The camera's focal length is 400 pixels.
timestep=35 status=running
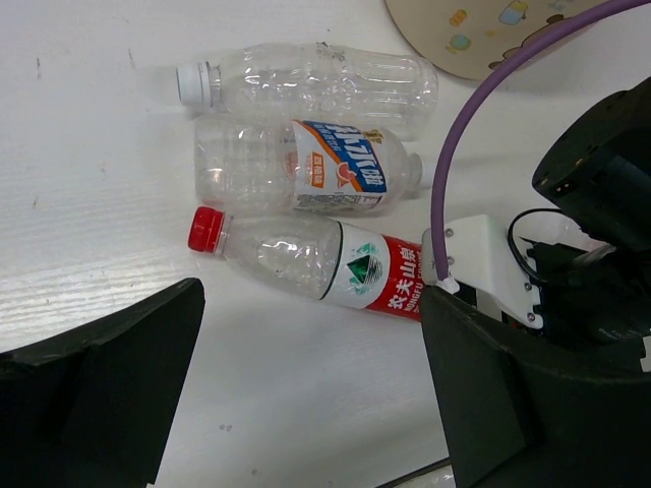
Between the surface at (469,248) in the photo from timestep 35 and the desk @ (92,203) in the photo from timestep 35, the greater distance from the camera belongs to the desk @ (92,203) in the photo from timestep 35.
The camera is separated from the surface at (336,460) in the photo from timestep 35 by 31.9 cm.
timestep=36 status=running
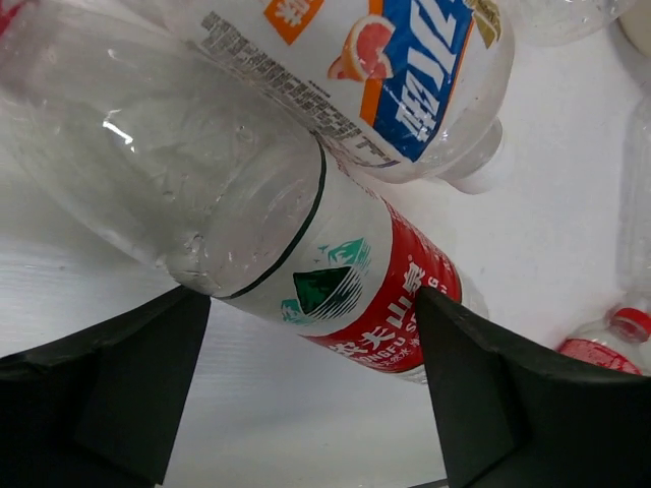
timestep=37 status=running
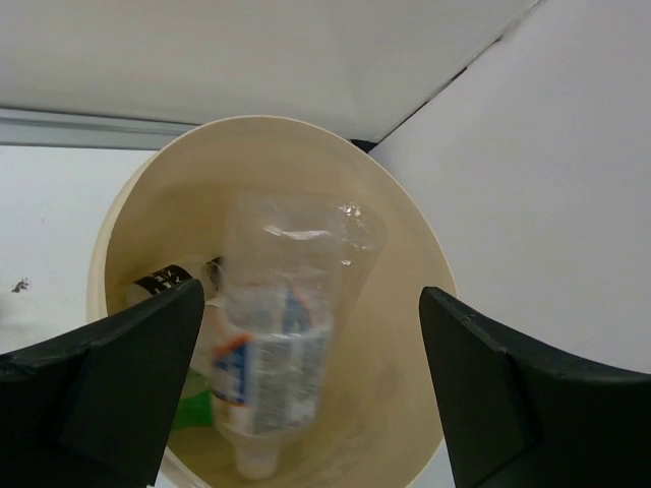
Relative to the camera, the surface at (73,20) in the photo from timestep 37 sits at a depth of 33.4 cm.
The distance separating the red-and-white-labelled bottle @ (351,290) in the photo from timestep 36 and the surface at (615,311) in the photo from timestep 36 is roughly 36.3 cm.
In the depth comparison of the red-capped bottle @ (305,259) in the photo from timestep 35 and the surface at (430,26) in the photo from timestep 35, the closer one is the red-capped bottle @ (305,259) in the photo from timestep 35.
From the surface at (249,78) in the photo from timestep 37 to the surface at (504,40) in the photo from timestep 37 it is 35.0 cm.
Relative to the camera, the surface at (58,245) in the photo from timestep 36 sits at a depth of 13.9 cm.
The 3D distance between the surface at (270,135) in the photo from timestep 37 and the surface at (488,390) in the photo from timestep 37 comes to 22.1 cm.
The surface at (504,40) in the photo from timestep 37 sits 54.0 cm from the camera.
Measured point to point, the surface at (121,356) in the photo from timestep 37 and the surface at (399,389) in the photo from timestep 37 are 24.1 cm apart.
